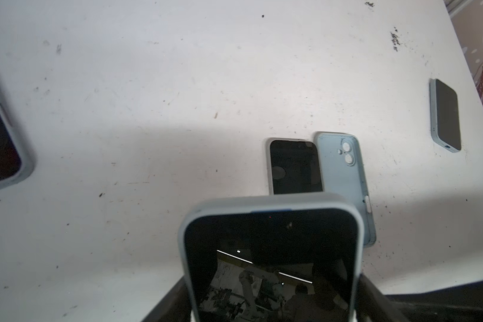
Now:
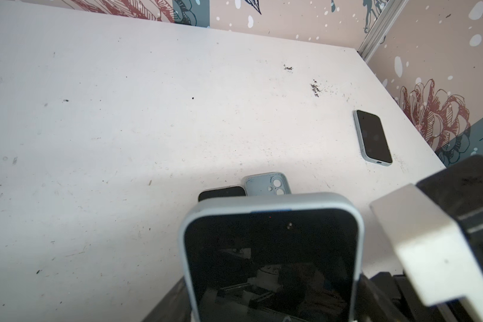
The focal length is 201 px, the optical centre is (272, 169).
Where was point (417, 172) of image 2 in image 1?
[479, 166]
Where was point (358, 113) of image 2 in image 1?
[436, 83]
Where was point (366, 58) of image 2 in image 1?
[451, 12]
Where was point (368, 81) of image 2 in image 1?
[449, 45]
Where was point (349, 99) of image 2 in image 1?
[428, 63]
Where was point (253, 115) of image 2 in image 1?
[328, 57]
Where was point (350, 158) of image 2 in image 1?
[419, 135]
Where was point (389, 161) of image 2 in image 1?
[458, 147]
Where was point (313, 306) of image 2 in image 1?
moved
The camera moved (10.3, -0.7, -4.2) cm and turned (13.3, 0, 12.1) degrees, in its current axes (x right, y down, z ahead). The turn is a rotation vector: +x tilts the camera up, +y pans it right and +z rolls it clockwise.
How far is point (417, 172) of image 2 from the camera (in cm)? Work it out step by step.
Same point in image 1: (479, 166)
Lens distortion: small
Without the rotation = (479, 166) rotated by (-13.3, 0, -12.1) degrees = (478, 169)
Shift in x = 478 - 417 = 61 px
Pixels from centre = 478 - 272 = 206 px
Depth = (focal length * move right - pixels from centre * move ahead) / shift = (201 * 10.3 - 206 * (-4.2)) / 61 = (2070.3 - (-865.2)) / 61 = 2935.5 / 61 = 48.1 cm
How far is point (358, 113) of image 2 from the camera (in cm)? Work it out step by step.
Same point in image 1: (436, 83)
Lens distortion: small, but non-square pixels can throw off triangulation
Depth ≈ 51.3 cm
